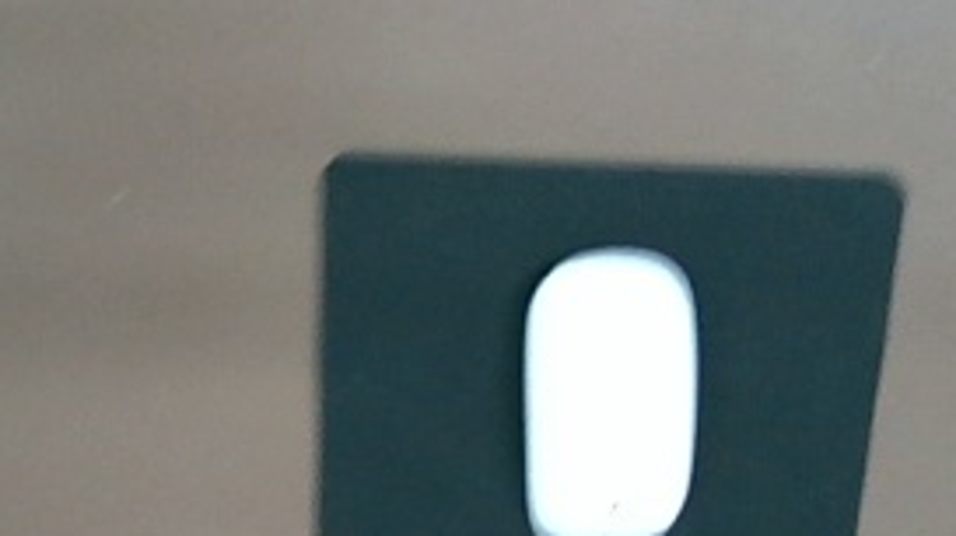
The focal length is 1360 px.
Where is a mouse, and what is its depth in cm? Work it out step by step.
Location: (614, 310)
Edge pixels: (523, 399), (695, 399)
Size in pixels = 695 − 523 = 172 px
Real size ≈ 6.2 cm
Distance = focal length × real size / size in pixels = 1360 × 6.2 / 172 = 49.0 cm
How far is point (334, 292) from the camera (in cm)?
49.9
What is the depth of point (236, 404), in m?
0.513
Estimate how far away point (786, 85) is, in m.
0.472
